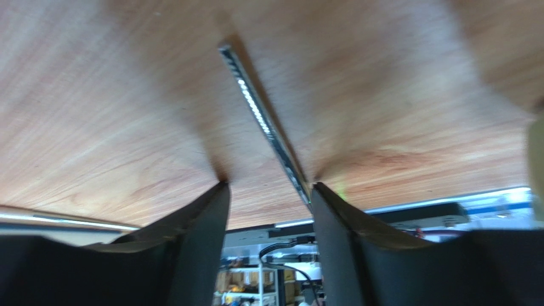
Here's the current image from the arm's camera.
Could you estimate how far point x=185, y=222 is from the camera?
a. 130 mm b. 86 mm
b. 86 mm
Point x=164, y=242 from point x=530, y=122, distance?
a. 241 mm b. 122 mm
b. 122 mm
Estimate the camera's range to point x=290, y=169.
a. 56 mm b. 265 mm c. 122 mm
c. 122 mm
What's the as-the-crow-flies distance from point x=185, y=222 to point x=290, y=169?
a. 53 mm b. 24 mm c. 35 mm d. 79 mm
a. 53 mm
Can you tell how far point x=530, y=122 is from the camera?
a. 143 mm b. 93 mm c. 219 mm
b. 93 mm
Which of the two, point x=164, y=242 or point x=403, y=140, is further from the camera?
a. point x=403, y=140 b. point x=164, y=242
a. point x=403, y=140
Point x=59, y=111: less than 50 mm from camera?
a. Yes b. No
b. No
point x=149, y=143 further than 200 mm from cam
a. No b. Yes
a. No
